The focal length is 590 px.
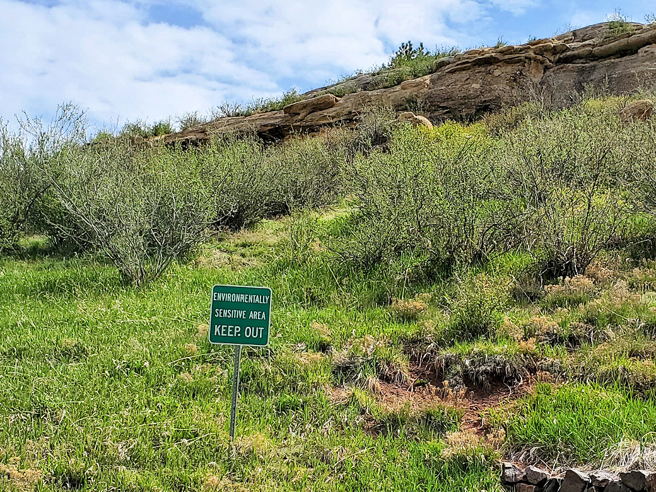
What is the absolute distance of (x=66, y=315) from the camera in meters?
7.46

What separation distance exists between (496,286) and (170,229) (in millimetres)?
6356

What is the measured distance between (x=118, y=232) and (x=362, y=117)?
12145 millimetres

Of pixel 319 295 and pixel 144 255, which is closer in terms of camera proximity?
pixel 319 295

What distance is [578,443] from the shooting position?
440 cm

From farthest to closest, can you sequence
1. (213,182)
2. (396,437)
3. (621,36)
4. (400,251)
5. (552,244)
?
(621,36) → (213,182) → (400,251) → (552,244) → (396,437)

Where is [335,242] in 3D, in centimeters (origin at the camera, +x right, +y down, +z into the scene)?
(12, -5, 971)

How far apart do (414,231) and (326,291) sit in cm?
166

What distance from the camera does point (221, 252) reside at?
11080 millimetres

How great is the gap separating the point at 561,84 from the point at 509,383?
685 inches

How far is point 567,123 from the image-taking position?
10.4 meters

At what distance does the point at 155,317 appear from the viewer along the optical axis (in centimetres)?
718

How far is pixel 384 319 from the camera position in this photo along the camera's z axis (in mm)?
6986

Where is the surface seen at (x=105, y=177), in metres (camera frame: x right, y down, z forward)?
(-4.51, -1.37, 12.23)

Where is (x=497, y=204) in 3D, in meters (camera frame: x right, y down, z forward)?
(2.69, -0.65, 9.25)

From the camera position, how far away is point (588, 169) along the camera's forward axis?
9.03 metres

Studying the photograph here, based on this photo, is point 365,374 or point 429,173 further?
point 429,173

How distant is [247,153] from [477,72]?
34.9 feet

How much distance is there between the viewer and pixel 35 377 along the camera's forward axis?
5479 mm

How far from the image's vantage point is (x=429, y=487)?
14.1 ft

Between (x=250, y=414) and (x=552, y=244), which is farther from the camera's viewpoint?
(x=552, y=244)

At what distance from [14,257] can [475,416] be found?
1113 cm

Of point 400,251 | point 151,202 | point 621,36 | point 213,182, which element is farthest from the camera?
point 621,36
